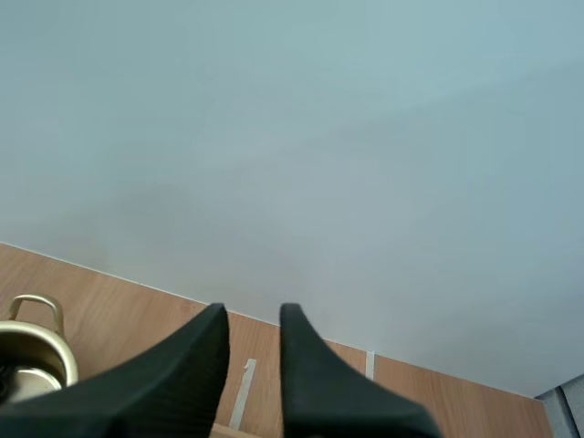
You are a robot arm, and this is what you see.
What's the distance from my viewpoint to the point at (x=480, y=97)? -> Around 25.1 centimetres.
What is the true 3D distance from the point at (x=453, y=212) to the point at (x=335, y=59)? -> Around 17.4 centimetres.
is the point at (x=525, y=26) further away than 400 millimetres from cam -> No.
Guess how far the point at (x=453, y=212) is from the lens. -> Around 32.3 centimetres.
